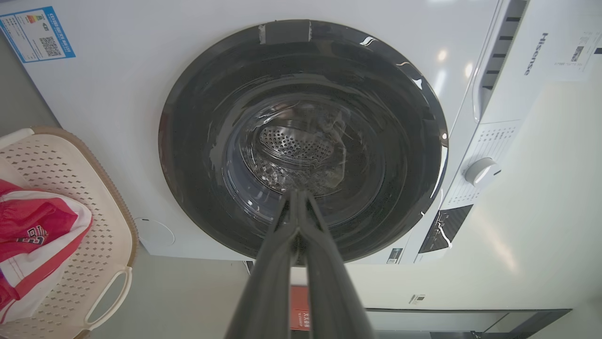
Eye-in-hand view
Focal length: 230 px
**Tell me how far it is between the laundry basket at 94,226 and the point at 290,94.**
About 46.0 cm

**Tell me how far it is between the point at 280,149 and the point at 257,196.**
About 12.0 cm

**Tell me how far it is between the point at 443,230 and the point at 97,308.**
About 70.9 cm

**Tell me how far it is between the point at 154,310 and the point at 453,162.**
About 90.3 cm

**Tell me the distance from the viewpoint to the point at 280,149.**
About 46.1 cm

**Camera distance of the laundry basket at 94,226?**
About 44.0 cm

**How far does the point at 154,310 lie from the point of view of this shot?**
About 69.5 cm

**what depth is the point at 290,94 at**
About 35.4 cm

